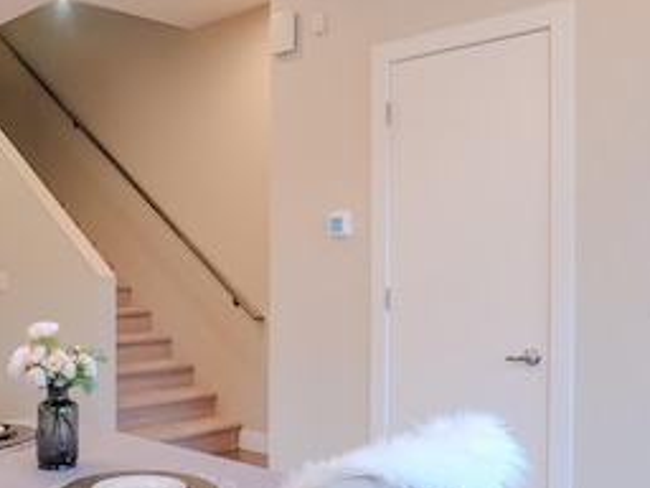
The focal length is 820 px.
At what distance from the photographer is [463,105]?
10.5ft

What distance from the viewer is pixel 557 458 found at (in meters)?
2.95

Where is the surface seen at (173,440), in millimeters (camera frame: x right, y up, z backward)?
(-908, -1176, -4744)

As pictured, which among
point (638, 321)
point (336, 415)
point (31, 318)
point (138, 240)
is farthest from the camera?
point (138, 240)

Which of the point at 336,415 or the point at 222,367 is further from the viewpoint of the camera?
the point at 222,367

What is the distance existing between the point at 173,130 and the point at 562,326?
353 cm

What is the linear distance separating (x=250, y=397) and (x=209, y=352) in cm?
49

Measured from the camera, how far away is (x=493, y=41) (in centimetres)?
314

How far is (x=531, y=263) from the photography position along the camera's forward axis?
9.95ft

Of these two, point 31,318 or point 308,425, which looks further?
point 31,318

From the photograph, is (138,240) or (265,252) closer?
(265,252)

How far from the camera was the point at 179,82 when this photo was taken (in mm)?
5698

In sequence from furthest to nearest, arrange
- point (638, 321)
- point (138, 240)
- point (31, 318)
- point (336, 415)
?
point (138, 240)
point (31, 318)
point (336, 415)
point (638, 321)

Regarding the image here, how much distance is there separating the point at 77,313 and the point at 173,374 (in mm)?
977

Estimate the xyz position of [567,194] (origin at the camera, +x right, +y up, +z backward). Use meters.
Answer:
(0.82, 0.17, -2.95)

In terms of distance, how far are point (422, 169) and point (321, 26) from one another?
84cm

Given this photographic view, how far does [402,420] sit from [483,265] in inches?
27.7

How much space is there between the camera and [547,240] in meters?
2.99

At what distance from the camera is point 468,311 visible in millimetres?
3172

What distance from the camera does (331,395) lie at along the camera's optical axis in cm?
354

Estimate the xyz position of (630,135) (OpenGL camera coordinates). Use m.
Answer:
(0.99, 0.35, -2.85)

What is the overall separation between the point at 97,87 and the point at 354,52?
349 centimetres

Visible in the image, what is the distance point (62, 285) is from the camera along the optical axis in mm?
4790
